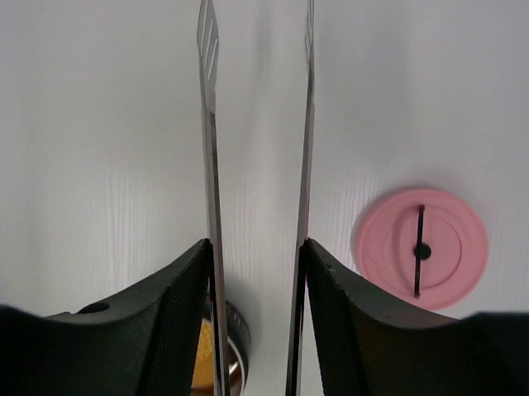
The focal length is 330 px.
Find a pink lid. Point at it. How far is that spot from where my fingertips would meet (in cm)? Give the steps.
Where the fingertips would meet: at (256, 244), depth ≈ 14.9 cm
Pink lid: at (384, 241), depth ≈ 31.6 cm
Forward = object depth - fingertip depth = 31.6 - 14.9 = 16.7 cm
Right of the fingertips ≈ 12.1 cm
Down from the fingertips ≈ 1.9 cm
Total distance = √(forward² + right² + down²) = √(16.7² + 12.1² + 1.9²) = 20.7 cm
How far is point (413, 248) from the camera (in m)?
0.316
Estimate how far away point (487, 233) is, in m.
0.322
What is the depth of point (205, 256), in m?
0.126
